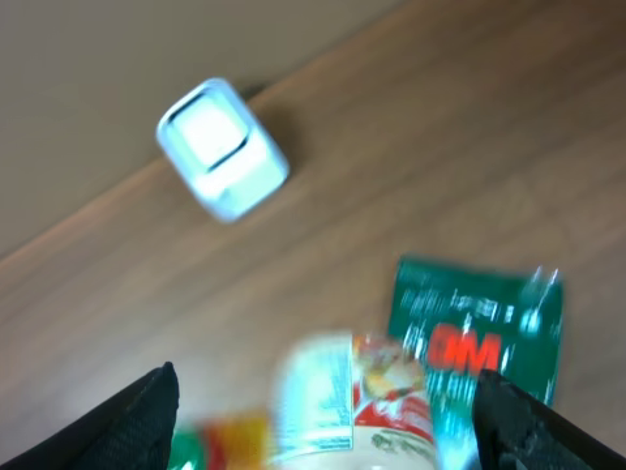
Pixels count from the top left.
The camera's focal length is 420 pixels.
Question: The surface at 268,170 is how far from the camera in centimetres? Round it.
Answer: 47 cm

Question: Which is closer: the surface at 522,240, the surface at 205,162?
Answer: The surface at 522,240

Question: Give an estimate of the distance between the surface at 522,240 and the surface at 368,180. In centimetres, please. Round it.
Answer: 17 cm

